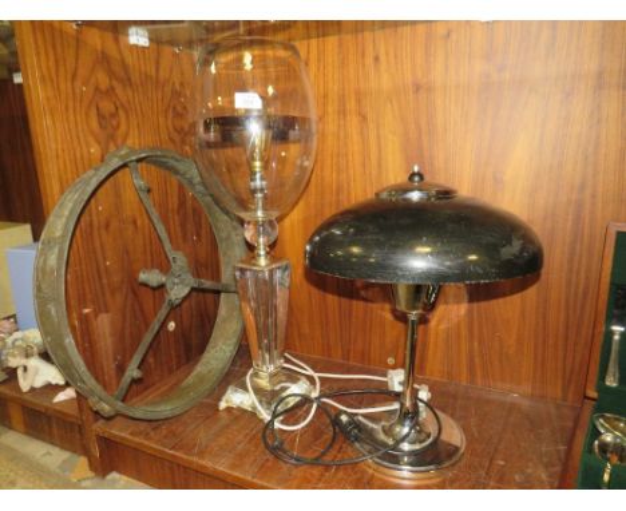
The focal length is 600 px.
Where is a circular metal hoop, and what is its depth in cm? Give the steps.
Pixel: (59, 268)
Edges: (123, 150), (153, 418)
Size in pixels = sqrt((153 - 123)**2 + (418 - 150)**2) = 270 px
Physical size ~ 38.2 cm
Depth = focal length * physical size / size in pixels = 600 * 38.2 / 270 = 84.9 cm
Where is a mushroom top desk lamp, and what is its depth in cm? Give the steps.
Pixel: (416, 273)
Edges: (405, 476), (416, 166)
Size in pixels = sqrt((416 - 405)**2 + (476 - 166)**2) = 310 px
Physical size ~ 36.4 cm
Depth = focal length * physical size / size in pixels = 600 * 36.4 / 310 = 70.5 cm
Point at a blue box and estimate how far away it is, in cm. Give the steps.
Pixel: (23, 282)
Edges: (20, 246), (26, 329)
Size in pixels = sqrt((26 - 20)**2 + (329 - 246)**2) = 83 px
Physical size ~ 15.6 cm
Depth = focal length * physical size / size in pixels = 600 * 15.6 / 83 = 112.8 cm
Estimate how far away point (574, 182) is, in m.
0.917
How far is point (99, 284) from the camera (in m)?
0.938
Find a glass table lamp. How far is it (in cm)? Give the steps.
Pixel: (257, 185)
Edges: (249, 38), (268, 415)
Size in pixels = sqrt((268 - 249)**2 + (415 - 38)**2) = 377 px
Physical size ~ 58.4 cm
Depth = focal length * physical size / size in pixels = 600 * 58.4 / 377 = 92.9 cm
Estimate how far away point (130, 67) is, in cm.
96.1
